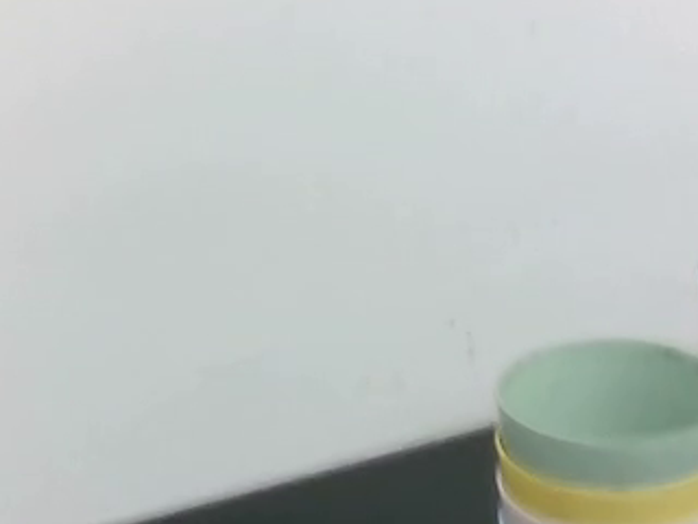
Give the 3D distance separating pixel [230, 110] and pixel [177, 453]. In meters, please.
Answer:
0.181 meters
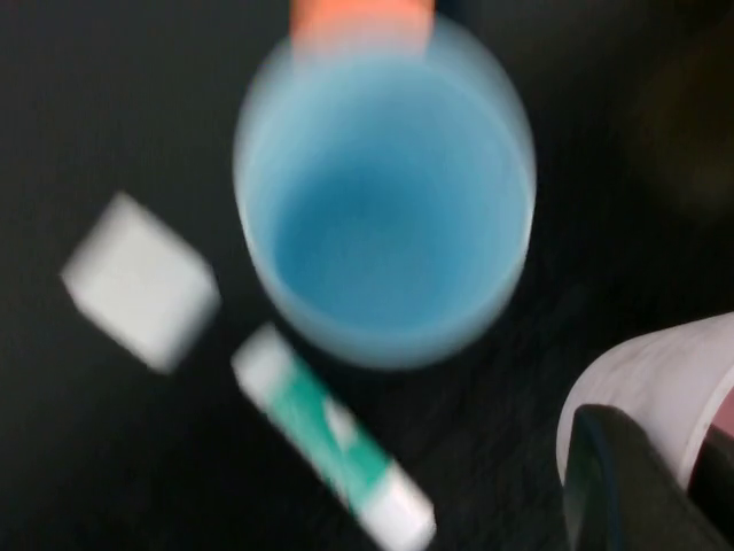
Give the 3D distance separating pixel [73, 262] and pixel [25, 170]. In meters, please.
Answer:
0.042 meters
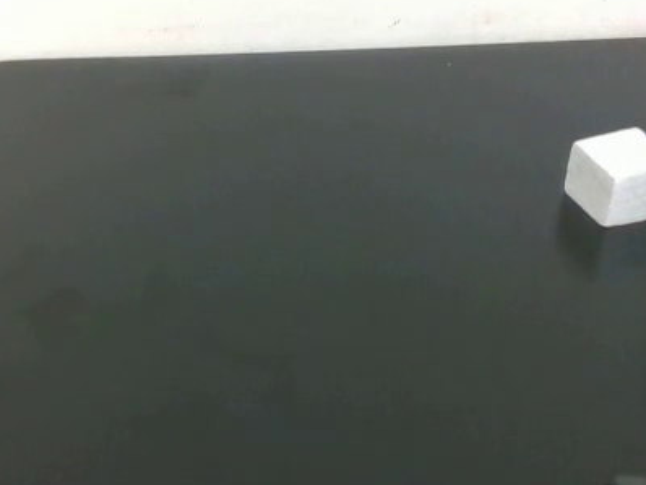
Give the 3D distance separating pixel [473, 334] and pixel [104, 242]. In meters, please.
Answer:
0.169 meters
